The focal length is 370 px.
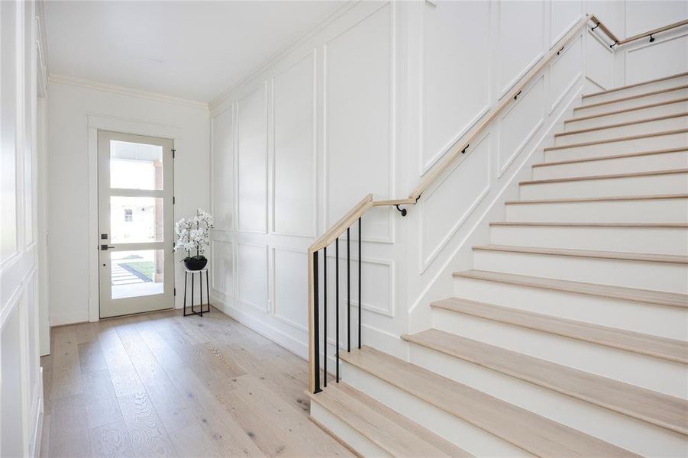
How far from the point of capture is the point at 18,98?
1.39m

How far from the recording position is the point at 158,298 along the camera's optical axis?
4703 mm

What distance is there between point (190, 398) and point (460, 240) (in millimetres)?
2144

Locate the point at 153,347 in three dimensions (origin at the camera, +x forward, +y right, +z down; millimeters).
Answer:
(3418, -1784, 1110)

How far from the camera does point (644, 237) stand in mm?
2078

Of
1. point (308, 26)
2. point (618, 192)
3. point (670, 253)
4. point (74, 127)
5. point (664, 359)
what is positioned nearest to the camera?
point (664, 359)

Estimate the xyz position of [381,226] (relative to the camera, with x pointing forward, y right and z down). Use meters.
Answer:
(2.41, 0.25, -0.02)

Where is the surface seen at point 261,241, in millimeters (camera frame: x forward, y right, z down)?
(3859, -870, 133)

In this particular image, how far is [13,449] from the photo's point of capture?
1.32 metres

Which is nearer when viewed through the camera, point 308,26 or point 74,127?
point 308,26

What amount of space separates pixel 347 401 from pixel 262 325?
6.32 feet

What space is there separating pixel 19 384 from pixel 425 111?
240 cm

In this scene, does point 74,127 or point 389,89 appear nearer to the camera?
point 389,89

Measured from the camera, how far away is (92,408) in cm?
237

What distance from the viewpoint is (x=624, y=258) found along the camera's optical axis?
6.36 ft

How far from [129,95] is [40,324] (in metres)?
2.74

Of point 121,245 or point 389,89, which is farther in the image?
point 121,245

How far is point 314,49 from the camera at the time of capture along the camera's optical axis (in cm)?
303

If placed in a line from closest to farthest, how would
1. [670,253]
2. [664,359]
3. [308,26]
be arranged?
[664,359], [670,253], [308,26]

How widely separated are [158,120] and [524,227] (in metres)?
4.42

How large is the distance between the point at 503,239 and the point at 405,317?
1036mm

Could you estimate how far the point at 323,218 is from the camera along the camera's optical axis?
9.70 feet

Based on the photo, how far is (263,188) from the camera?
3.83 metres
